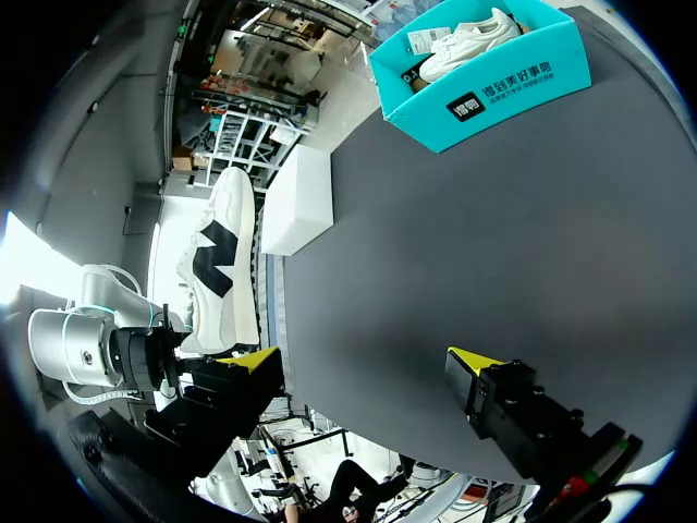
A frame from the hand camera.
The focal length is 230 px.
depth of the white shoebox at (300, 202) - 65.7 centimetres
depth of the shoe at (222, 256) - 25.6 centimetres
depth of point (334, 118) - 251.4 centimetres
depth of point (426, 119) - 32.9 centimetres
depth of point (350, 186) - 67.3 centimetres
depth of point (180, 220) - 356.1 centimetres
